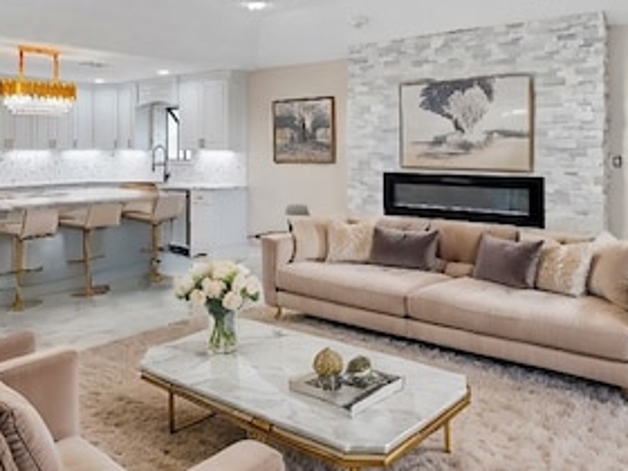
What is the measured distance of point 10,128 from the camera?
8.22m

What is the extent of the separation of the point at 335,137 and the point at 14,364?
5801 mm

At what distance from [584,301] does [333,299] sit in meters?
1.70

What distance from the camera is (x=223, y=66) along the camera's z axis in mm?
7804

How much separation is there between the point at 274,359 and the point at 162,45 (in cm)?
425

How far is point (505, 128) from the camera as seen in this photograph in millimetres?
6041

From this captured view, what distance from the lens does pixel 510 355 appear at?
166 inches

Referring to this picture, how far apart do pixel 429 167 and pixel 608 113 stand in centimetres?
165

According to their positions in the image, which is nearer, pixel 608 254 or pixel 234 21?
pixel 608 254

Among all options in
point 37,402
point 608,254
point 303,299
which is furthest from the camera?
point 303,299

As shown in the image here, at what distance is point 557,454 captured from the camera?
10.7ft

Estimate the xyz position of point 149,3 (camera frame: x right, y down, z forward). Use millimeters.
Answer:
(-1458, -2048, 5276)

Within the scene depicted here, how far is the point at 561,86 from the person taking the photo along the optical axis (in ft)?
18.6

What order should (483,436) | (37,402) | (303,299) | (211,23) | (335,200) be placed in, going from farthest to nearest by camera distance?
(335,200)
(211,23)
(303,299)
(483,436)
(37,402)

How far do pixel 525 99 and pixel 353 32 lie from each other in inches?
73.1

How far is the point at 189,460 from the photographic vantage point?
3056mm

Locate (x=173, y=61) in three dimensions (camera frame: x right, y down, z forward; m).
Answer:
(-1.66, -2.05, 7.17)

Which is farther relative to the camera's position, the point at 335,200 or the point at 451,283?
the point at 335,200

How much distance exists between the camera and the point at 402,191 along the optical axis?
677cm

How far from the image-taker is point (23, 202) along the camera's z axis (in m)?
5.43

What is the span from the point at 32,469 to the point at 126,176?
28.8 ft

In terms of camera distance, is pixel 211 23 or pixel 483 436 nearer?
pixel 483 436

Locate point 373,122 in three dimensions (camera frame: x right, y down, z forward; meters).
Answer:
(0.61, -1.24, 6.87)
